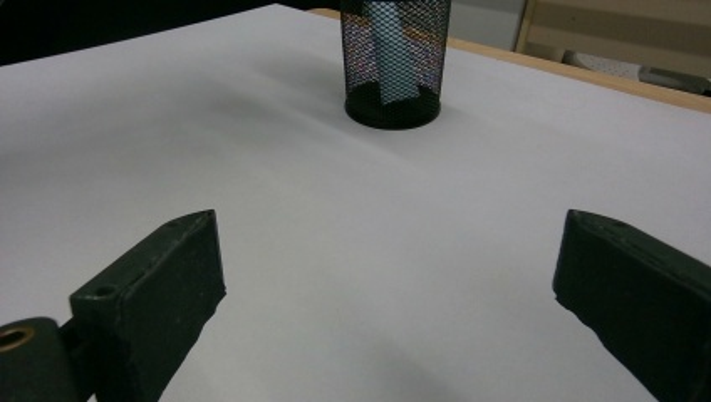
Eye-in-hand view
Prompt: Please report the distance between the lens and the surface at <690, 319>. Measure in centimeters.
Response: 6.2 cm.

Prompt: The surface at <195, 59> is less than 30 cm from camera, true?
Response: No.

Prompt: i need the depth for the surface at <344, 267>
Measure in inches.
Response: 7.4 in.

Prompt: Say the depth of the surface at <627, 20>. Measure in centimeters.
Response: 111.7 cm.

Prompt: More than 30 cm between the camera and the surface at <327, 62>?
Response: Yes.

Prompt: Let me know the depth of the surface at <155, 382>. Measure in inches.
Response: 2.5 in.

